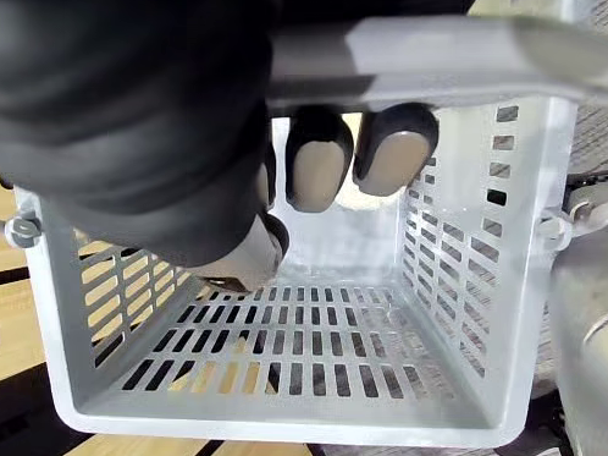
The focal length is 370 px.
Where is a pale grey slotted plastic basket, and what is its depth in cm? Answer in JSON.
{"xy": [404, 346], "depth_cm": 29.1}
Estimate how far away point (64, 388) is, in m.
0.23
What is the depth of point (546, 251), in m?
0.18
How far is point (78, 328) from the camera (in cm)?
22.8
